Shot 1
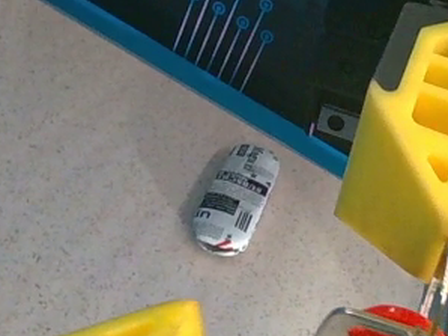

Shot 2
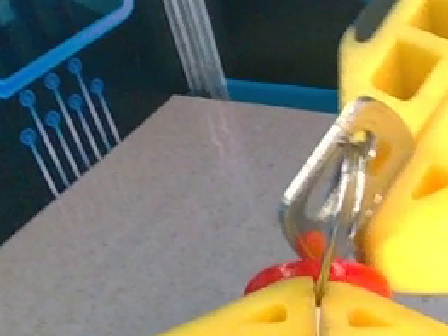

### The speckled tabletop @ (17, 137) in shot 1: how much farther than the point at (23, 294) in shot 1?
The speckled tabletop @ (17, 137) in shot 1 is farther by 10.9 centimeters.

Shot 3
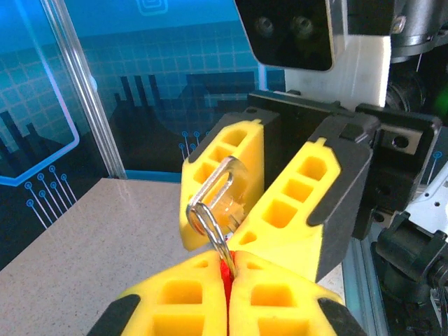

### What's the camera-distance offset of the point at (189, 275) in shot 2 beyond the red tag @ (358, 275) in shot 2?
55.6 centimeters farther.

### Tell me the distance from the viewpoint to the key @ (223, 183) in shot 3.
11.7 centimeters.

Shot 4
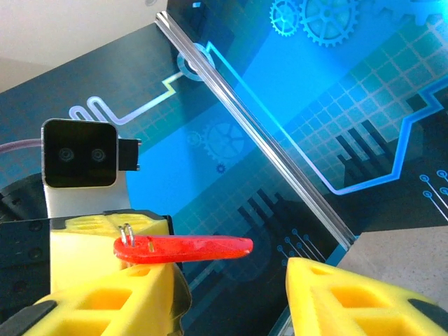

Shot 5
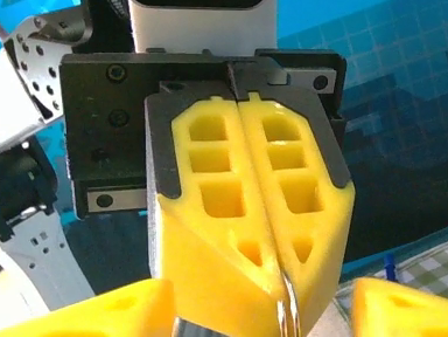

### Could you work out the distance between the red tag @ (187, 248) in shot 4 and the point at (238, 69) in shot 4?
Close to 79.4 centimeters.

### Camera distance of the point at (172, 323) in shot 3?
Estimated at 5.9 centimeters.

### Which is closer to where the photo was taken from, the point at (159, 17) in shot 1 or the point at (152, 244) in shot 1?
The point at (152, 244) in shot 1 sits closer.

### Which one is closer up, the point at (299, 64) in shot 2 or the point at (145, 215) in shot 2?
It looks like the point at (145, 215) in shot 2 is nearer.

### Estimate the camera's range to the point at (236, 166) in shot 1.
Roughly 65.1 centimeters.

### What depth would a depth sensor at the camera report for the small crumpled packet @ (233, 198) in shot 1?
Somewhere near 61.3 centimeters.

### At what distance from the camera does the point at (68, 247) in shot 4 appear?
10.2 centimeters.

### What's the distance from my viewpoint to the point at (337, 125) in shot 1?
Its depth is about 19.2 centimeters.

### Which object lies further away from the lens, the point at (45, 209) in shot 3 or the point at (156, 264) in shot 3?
That would be the point at (45, 209) in shot 3.

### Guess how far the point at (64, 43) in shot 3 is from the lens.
69.1 centimeters or so.

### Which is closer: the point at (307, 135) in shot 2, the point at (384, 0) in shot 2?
The closer one is the point at (384, 0) in shot 2.

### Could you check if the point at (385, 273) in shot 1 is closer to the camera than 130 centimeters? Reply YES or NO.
YES

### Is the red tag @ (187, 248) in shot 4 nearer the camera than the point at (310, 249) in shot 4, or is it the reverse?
The red tag @ (187, 248) in shot 4.

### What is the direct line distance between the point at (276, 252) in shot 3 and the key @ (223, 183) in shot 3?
Approximately 3.8 centimeters.

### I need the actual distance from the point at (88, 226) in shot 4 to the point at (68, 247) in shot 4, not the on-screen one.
Straight line: 2.1 centimeters.

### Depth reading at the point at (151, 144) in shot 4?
78.8 centimeters.

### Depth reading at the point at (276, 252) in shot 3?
Its depth is about 9.1 centimeters.

